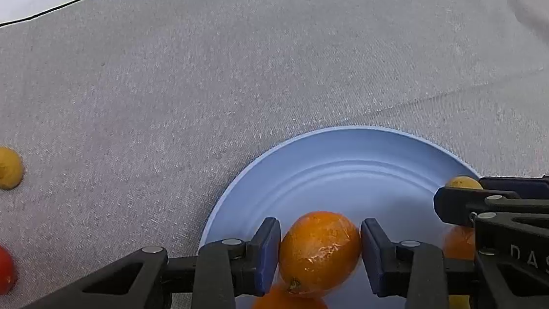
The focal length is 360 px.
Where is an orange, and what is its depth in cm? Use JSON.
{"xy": [320, 250], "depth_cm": 14.0}
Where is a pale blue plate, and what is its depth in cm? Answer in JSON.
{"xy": [357, 173], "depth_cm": 23.3}
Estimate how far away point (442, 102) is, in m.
0.301
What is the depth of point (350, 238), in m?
0.146
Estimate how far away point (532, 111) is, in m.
0.324
